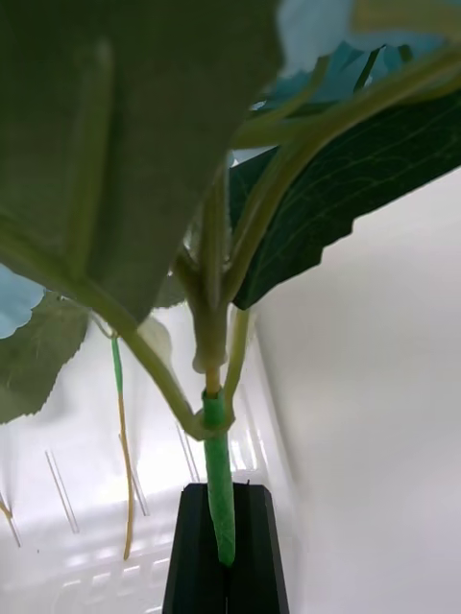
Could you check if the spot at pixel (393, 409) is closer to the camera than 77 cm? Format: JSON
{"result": true}
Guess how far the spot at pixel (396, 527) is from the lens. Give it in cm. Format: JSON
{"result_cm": 32.6}
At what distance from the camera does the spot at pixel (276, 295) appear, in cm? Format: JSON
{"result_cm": 29.6}
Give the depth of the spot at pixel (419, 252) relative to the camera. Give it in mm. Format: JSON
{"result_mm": 293}
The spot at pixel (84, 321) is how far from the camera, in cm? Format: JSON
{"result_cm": 28.3}
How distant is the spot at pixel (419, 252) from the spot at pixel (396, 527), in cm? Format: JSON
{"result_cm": 23.8}
